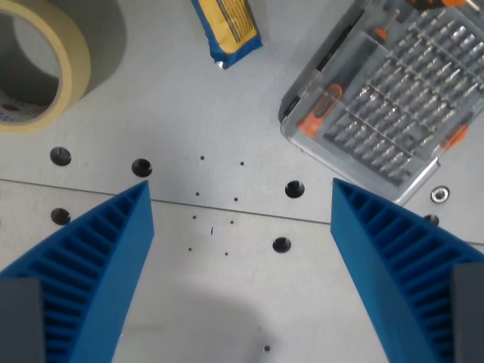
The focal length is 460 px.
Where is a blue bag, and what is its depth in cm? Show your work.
Pixel: (228, 29)
Edges: (206, 35), (253, 18)
Size in pixels = √((253 − 206)² + (35 − 18)²) = 50 px
Actual size ≈ 3.7 cm
Distance = focal length × actual size ÷ size in pixels = 460 × 3.7 ÷ 50 = 34.0 cm
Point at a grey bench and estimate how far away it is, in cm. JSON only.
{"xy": [226, 122], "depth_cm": 39.2}
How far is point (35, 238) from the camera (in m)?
0.435
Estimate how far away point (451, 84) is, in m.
0.362
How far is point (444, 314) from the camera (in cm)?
9.7
